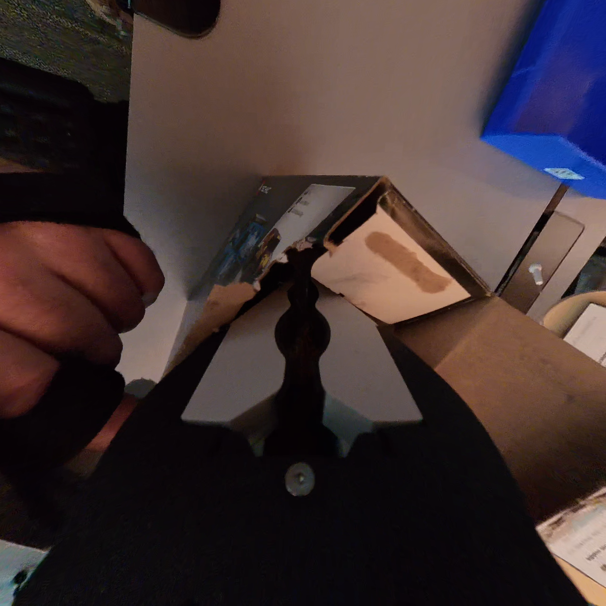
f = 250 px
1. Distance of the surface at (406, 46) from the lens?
Around 276 mm.
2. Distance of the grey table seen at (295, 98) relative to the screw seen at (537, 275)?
About 332 mm apart.
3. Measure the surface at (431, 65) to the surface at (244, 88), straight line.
214 mm or so.
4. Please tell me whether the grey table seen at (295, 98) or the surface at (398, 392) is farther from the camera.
The grey table seen at (295, 98) sits farther back.
